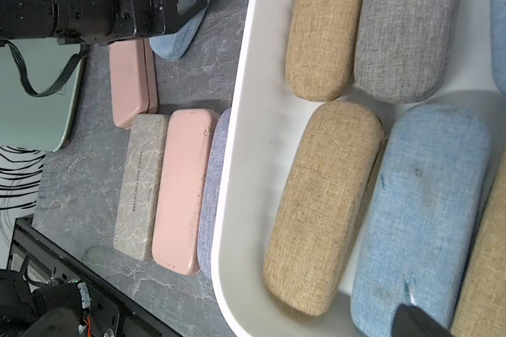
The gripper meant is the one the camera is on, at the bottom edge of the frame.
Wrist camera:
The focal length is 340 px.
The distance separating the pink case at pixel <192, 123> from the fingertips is 11 in.
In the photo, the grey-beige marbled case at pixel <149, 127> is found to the left of the gripper.
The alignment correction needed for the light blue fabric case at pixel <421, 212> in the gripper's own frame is 5 in to the right and 2 in down.
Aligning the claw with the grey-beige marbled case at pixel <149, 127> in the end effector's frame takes 4 in to the left and 3 in down.
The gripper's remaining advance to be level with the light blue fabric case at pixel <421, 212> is 4 in.
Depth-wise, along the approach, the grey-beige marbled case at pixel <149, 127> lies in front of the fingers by 12 in.
